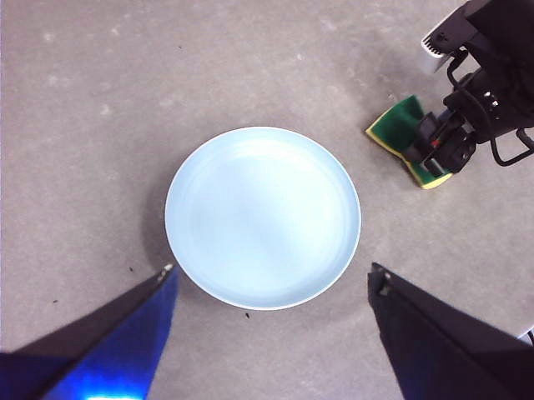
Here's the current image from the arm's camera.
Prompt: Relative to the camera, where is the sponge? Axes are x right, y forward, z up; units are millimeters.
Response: [139, 442, 81]

